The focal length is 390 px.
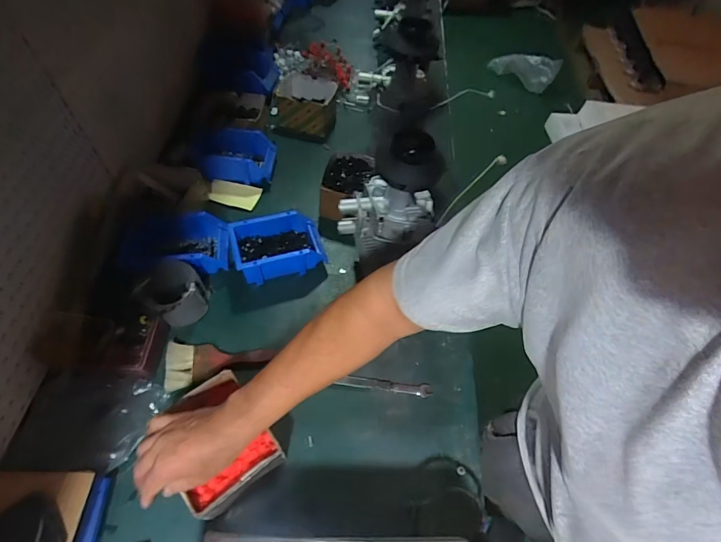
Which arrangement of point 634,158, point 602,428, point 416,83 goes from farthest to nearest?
1. point 416,83
2. point 602,428
3. point 634,158

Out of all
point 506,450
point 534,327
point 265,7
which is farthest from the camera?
point 265,7

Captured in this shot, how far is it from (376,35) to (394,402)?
94.5 cm

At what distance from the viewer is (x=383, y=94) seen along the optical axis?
850mm

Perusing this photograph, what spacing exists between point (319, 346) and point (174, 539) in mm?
392

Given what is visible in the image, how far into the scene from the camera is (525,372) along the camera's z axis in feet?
2.579

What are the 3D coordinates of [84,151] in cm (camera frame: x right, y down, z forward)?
(-49.9, -21.7, 70.8)

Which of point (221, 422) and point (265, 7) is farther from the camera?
point (265, 7)

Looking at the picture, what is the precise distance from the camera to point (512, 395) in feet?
2.598

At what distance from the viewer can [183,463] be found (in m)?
0.438

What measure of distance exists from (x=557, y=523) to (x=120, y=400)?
652 mm

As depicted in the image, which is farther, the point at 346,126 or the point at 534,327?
the point at 346,126

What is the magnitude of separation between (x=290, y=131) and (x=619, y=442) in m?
1.058

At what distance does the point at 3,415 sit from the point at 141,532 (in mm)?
274

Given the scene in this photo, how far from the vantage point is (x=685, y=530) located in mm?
205

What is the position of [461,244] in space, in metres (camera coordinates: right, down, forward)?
(0.077, -0.020, 0.296)

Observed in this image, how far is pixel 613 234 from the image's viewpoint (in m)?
0.194

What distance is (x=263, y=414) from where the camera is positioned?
45.0 cm

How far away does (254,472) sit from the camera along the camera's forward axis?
530 millimetres

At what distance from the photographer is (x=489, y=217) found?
278mm

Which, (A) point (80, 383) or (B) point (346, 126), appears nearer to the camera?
(A) point (80, 383)

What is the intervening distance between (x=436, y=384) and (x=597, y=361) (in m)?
0.505

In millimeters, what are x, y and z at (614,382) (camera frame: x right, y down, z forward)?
(149, 66, 230)
